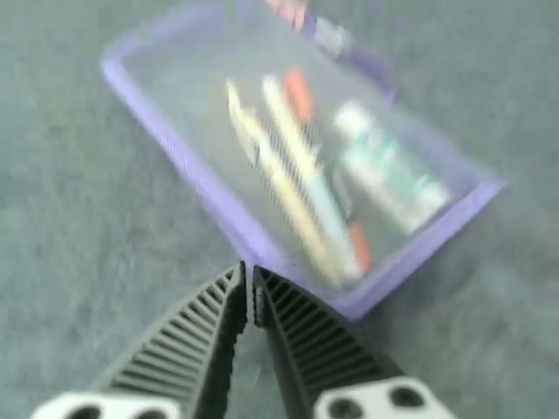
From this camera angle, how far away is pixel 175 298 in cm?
19.6

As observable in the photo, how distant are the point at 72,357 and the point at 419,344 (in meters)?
0.164

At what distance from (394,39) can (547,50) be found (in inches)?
5.20

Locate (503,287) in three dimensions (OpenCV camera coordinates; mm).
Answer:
(124, 43, 217)

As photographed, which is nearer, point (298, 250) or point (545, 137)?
point (298, 250)

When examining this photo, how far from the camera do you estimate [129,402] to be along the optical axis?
71 millimetres

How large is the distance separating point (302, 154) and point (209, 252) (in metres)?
0.083

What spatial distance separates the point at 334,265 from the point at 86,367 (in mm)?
127

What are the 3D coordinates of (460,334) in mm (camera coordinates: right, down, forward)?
(93, 64, 202)

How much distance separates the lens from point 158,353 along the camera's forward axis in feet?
0.292

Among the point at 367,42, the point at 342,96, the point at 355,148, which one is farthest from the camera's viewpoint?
the point at 367,42

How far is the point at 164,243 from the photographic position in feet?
0.685

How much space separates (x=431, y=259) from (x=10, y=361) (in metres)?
0.213

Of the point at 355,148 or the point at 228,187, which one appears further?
the point at 355,148

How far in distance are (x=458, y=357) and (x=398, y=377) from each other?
0.138 metres

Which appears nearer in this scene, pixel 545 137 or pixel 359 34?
pixel 545 137

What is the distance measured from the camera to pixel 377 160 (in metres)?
0.250

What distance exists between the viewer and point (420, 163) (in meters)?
0.252

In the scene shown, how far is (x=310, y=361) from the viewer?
0.089 metres

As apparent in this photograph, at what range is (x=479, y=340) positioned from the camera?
0.202 metres

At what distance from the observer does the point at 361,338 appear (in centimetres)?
9.5

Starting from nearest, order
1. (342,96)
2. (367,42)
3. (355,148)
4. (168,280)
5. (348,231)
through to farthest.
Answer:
1. (168,280)
2. (348,231)
3. (355,148)
4. (342,96)
5. (367,42)

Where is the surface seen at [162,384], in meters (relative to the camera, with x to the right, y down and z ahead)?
(-0.024, 0.036, 0.081)
